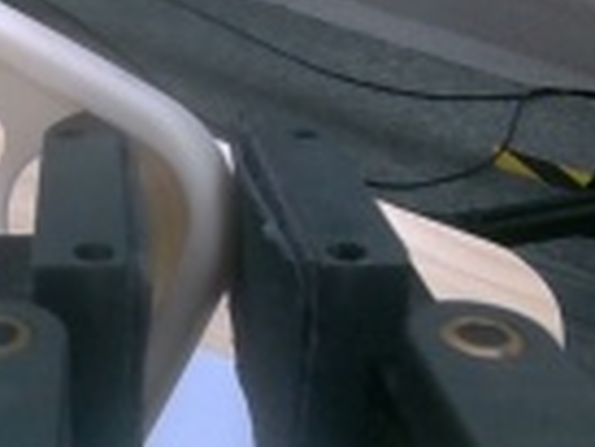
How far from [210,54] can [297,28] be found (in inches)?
7.15

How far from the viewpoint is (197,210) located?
0.096 m

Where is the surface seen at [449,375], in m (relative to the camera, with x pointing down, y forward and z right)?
(0.010, 0.070, 0.010)

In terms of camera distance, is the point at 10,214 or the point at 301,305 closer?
the point at 301,305

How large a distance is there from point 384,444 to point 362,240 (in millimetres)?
16

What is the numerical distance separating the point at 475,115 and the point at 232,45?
40.4 centimetres

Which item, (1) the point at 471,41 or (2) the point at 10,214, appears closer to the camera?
(2) the point at 10,214

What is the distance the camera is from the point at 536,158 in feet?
5.135

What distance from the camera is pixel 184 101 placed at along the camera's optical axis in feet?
4.550

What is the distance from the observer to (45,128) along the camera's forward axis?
0.323 ft

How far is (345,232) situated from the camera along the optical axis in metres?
0.082

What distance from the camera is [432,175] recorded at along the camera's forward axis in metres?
1.467

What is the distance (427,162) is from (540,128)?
244mm

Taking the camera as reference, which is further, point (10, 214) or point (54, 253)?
point (10, 214)

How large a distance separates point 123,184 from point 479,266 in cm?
27.8

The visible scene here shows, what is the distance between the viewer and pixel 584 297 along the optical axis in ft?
4.689

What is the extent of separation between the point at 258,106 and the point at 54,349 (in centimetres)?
137.6

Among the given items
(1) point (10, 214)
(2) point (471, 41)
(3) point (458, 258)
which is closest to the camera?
(1) point (10, 214)

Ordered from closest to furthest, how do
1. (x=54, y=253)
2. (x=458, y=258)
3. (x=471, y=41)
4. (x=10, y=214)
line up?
(x=54, y=253), (x=10, y=214), (x=458, y=258), (x=471, y=41)

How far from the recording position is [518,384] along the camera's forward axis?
0.230 feet

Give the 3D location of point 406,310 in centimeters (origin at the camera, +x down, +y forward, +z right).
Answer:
(0.7, 7.8, 0.8)

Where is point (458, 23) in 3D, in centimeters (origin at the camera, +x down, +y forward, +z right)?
(-35.2, 171.7, 27.2)

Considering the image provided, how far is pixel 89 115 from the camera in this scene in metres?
0.097
